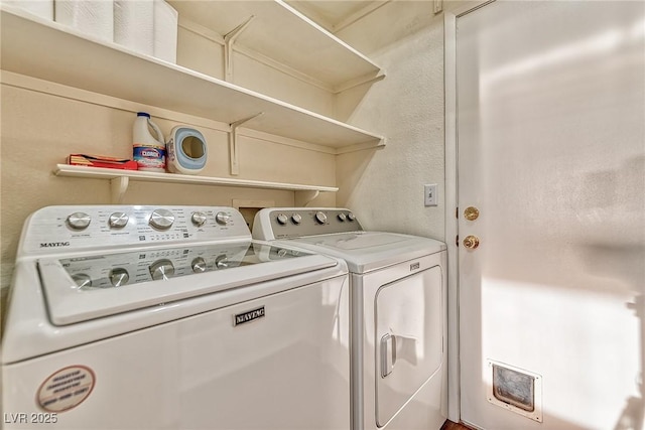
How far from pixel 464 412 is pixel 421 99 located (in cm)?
183

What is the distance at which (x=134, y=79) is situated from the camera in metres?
1.08

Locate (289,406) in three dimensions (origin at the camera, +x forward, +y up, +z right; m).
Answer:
(0.80, -0.55, -0.09)

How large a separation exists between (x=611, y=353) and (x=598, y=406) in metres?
0.24

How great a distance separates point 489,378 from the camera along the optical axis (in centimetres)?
148

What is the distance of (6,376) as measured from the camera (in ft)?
1.34

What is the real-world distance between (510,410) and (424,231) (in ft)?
3.25

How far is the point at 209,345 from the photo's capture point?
0.63m

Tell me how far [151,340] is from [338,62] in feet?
6.17

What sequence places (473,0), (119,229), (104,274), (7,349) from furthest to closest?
(473,0) → (119,229) → (104,274) → (7,349)

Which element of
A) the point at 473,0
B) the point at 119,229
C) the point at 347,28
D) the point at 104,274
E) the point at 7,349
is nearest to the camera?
the point at 7,349

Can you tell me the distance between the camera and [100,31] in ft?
3.06

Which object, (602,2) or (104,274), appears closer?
(104,274)

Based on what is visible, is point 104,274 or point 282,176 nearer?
point 104,274

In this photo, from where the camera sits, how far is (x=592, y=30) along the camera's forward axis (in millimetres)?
1223

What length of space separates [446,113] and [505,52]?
1.24ft

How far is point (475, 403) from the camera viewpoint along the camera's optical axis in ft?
5.00

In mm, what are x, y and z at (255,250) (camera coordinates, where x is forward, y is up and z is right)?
(1173, -147, -280)

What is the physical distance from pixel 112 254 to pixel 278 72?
1.48m

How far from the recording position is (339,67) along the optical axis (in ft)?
6.37

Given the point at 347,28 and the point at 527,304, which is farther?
the point at 347,28

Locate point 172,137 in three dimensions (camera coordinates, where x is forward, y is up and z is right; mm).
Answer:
(1255, 347, -669)

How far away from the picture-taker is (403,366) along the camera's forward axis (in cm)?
121
